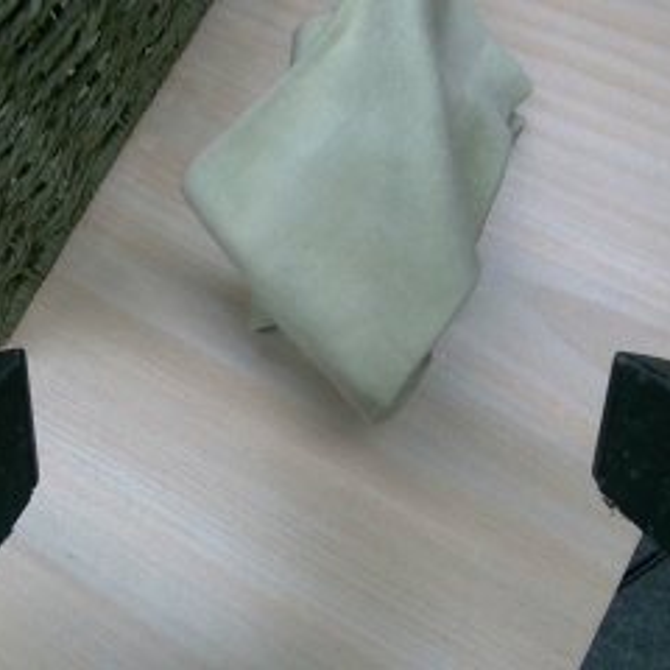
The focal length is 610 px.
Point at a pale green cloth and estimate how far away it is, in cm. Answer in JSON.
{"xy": [341, 188], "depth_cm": 14.3}
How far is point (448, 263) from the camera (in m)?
0.139
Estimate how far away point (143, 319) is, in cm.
20.0
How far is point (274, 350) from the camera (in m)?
0.193
